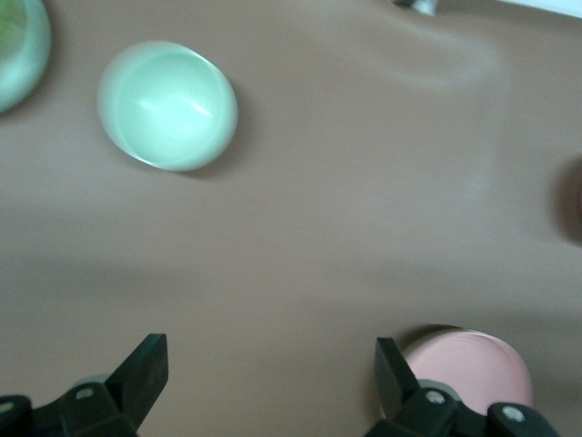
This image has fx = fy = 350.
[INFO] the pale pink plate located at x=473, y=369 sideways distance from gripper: right by 25.0 cm
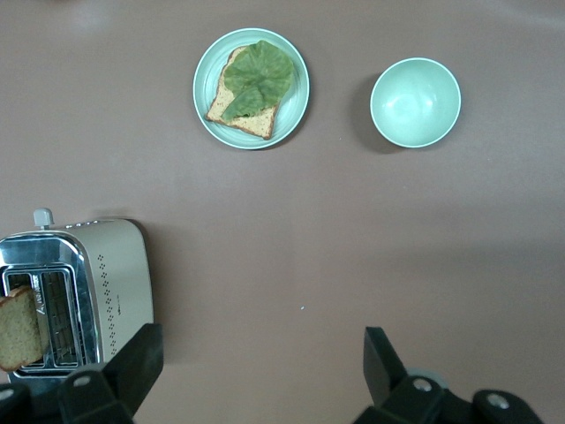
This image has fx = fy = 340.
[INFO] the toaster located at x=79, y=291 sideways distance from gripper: left by 27.7 cm
